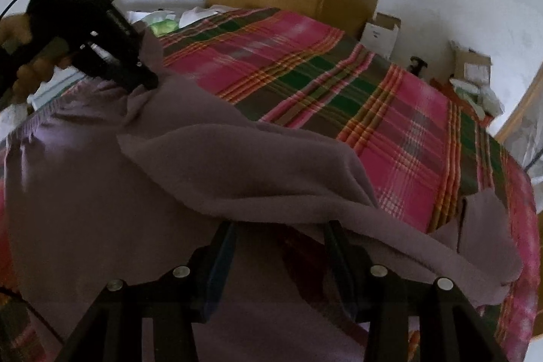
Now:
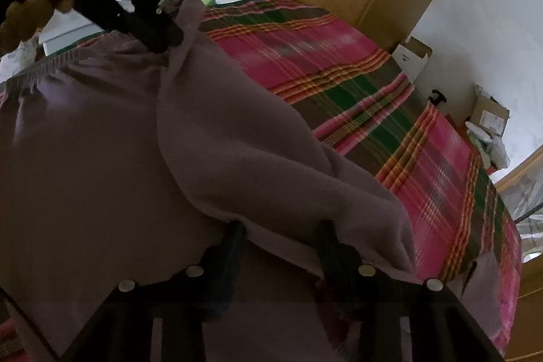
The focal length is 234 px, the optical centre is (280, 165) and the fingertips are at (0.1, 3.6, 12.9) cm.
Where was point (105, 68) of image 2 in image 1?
[86, 106]
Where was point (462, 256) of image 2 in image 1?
[456, 200]
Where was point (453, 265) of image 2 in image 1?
[446, 210]
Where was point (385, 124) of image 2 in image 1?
[345, 92]
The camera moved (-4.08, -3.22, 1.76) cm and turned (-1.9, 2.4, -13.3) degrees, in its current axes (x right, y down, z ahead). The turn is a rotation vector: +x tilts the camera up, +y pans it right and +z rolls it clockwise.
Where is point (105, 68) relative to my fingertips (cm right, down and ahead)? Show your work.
In image 1: (86, 106)
Lens distortion: too large to triangulate
Estimated depth ≈ 16.7 cm
Right of the camera ≈ -17.4 cm
Down from the camera ≈ -9.6 cm
From the fingertips = (right, down, depth) - fingertips = (-17.4, -9.6, 16.7) - (0.1, 3.6, 12.9) = (-17.5, -13.2, 3.8) cm
Is that point where the fingertips would close? no
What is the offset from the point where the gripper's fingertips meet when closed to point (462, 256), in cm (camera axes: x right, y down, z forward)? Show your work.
In image 1: (456, 200)
Lens distortion: too large to triangulate
Estimated depth ≈ 19.6 cm
Right of the camera ≈ 21.4 cm
Down from the camera ≈ 10.8 cm
From the fingertips = (right, down, depth) - fingertips = (21.4, 10.8, 19.6) - (0.1, 3.6, 12.9) = (21.3, 7.2, 6.7) cm
Is that point where the fingertips would close? no
